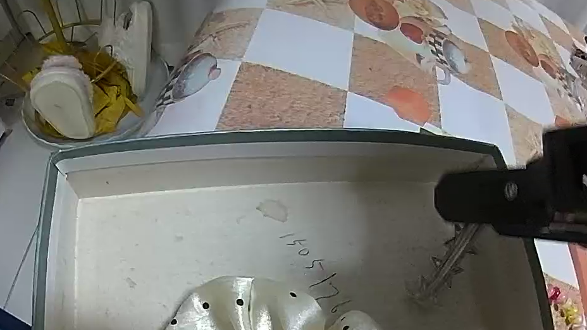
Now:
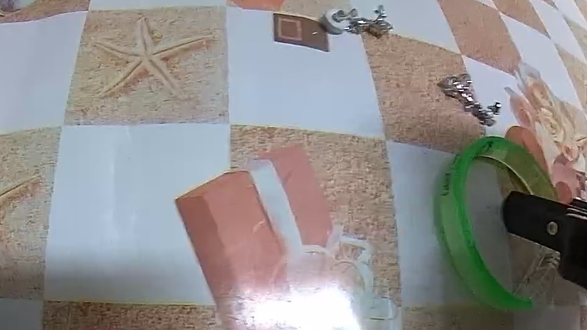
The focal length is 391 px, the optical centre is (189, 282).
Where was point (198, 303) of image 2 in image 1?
[575, 287]
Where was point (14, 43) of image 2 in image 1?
[473, 99]
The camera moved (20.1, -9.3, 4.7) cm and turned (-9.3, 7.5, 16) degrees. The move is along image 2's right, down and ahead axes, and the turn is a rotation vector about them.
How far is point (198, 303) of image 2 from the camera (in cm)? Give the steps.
Match in image 1: (575, 287)
Lens distortion: too large to triangulate
Estimated depth ≈ 12.6 cm
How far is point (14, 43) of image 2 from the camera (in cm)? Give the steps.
Match in image 1: (473, 99)
Lens distortion: too large to triangulate
Estimated depth ≈ 13.9 cm
